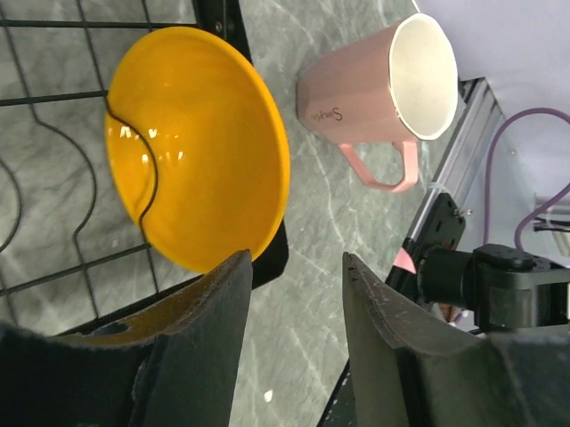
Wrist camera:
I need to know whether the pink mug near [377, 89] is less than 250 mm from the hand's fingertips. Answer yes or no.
Yes.
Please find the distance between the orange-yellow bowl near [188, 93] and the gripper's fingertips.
117 mm.
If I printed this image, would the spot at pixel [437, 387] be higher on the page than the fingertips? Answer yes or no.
No.
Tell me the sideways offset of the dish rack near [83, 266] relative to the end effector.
Left 129 mm.
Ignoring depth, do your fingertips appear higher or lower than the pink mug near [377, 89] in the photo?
Lower.
